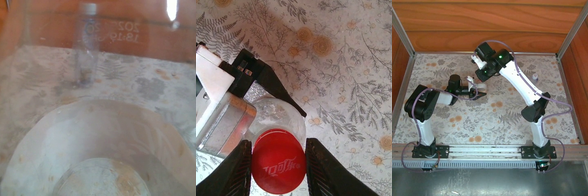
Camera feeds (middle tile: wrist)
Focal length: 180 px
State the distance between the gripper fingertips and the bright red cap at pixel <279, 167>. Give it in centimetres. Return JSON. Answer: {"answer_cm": 1.1}
